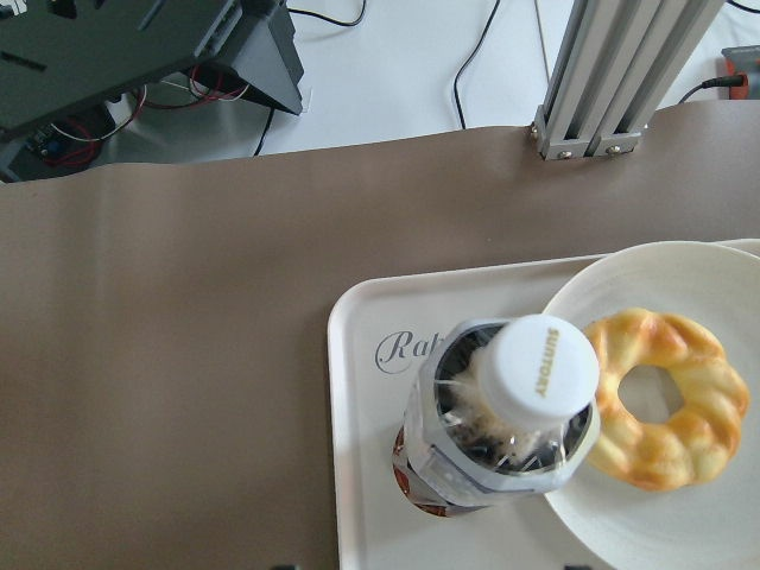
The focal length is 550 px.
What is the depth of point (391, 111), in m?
0.537
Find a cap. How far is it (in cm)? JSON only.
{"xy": [537, 371], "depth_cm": 17.5}
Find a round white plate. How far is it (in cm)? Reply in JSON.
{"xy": [701, 525], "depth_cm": 31.8}
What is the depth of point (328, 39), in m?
0.562
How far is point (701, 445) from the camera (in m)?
0.315
